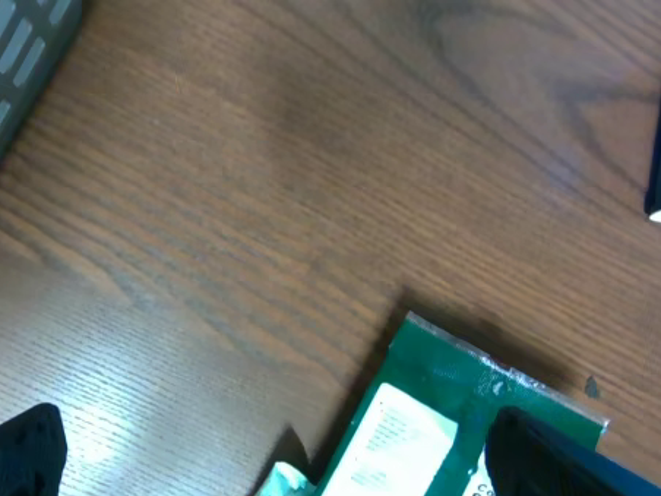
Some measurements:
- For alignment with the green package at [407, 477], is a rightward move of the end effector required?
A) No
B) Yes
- B
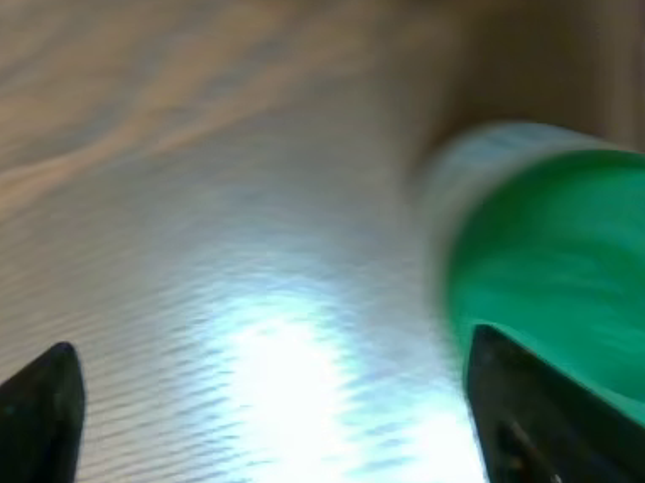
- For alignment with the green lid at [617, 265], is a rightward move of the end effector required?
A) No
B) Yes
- B
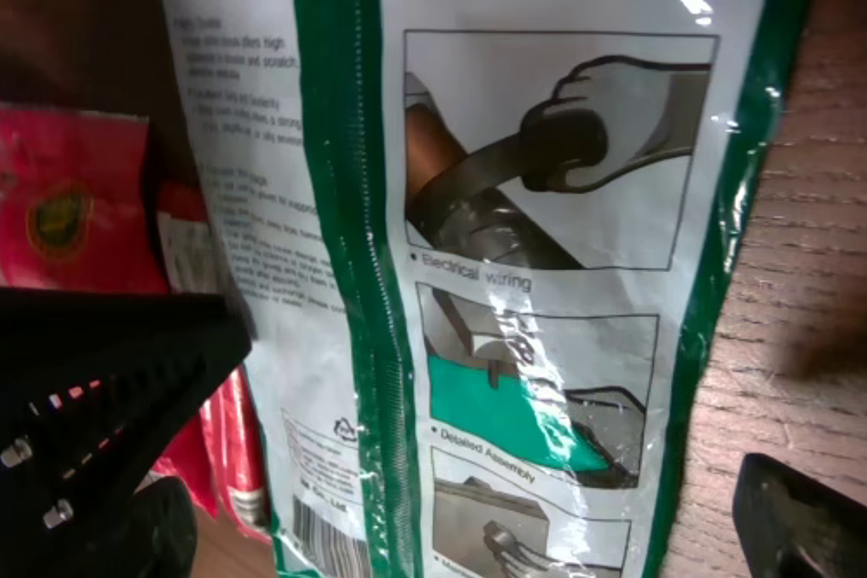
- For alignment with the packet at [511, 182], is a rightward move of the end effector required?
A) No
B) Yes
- B
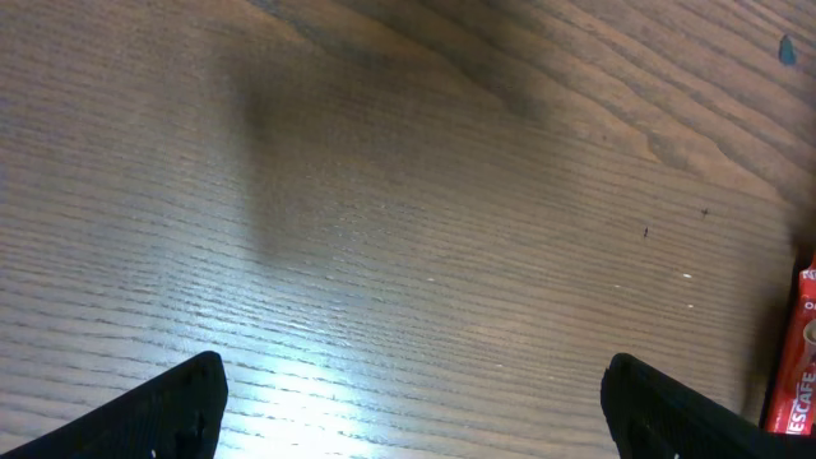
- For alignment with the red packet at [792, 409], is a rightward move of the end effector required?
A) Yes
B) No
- A
